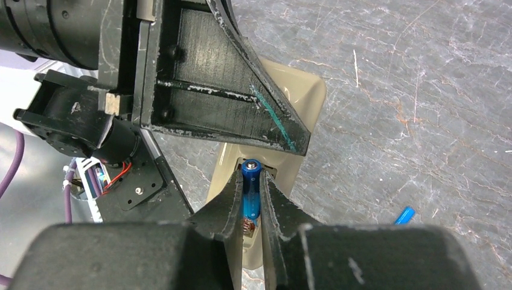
> Ignoring left-right and up-down, how far ahead of the fingers along the gripper's axis is the small blue cylindrical battery seen at x=407, y=211 in inches?
Something like 1.8 in.
> In which direction and by how much should the end effector translate sideways to align with the small blue cylindrical battery seen at x=407, y=211 in inches?
6.9 in to the right to line up with the small blue cylindrical battery seen at x=407, y=211.
